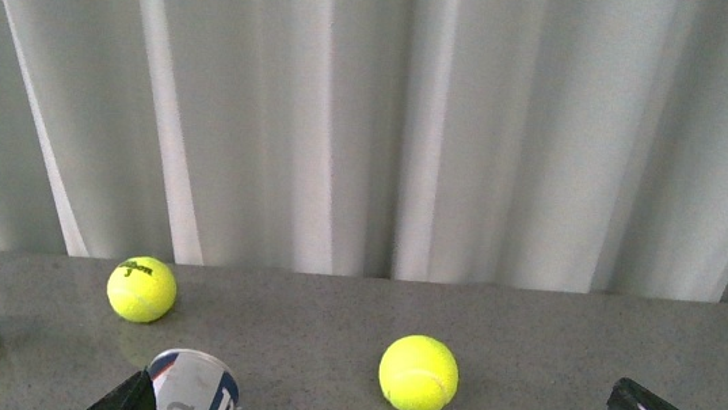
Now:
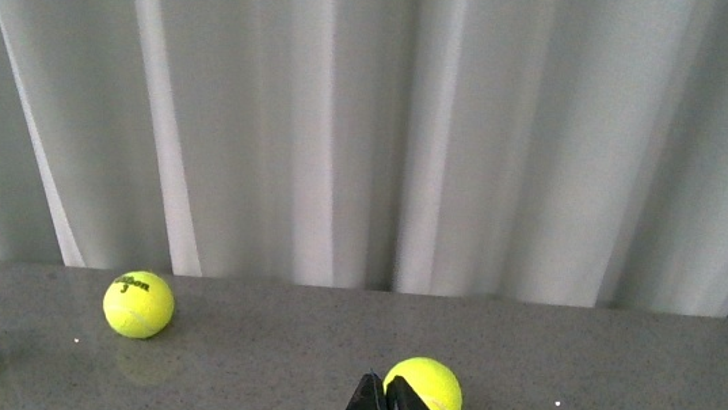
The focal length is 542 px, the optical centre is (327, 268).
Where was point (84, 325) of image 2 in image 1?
[88, 310]
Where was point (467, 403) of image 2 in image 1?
[463, 382]
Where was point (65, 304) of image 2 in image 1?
[69, 292]
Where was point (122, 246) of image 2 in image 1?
[125, 237]
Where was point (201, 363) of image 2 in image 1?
[203, 345]
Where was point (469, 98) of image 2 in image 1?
[463, 86]
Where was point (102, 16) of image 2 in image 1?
[107, 9]
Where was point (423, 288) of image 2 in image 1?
[421, 275]
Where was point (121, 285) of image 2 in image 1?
[124, 270]
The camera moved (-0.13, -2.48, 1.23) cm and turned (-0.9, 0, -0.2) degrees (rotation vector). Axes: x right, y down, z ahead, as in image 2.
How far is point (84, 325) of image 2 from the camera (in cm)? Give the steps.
Match in image 1: (88, 310)
Lens distortion: small
Corrected for the turn = (88, 310) rotated by (0.9, 0, 0.2) degrees = (88, 301)
Parallax in y = 301 - 325 = -24 px
Pixels from centre = 301 - 268 = 33 px
Depth = (focal length · move down - pixels from centre · move ahead) / parallax = (542 · (-2.48) - 33 · 1.23) / (-24) = (-1344.16 - 40.59) / (-24) = -1384.75 / (-24) = 57.7 cm
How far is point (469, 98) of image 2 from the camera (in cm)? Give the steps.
Match in image 1: (463, 86)
Lens distortion: small
Corrected for the turn = (463, 86) rotated by (0.9, 0, 0.2) degrees = (464, 77)
Parallax in y = 77 - 98 = -21 px
Pixels from centre = 77 - 268 = -191 px
Depth = (focal length · move down - pixels from centre · move ahead) / parallax = (542 · (-2.48) - (-191) · 1.23) / (-21) = (-1344.16 - (-234.93)) / (-21) = -1109.23 / (-21) = 52.8 cm
